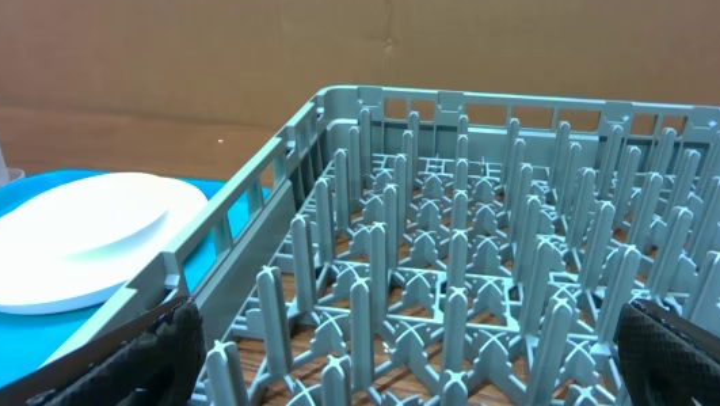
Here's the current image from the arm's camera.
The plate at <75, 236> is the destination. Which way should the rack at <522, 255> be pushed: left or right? left
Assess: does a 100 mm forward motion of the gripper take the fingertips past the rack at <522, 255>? nope
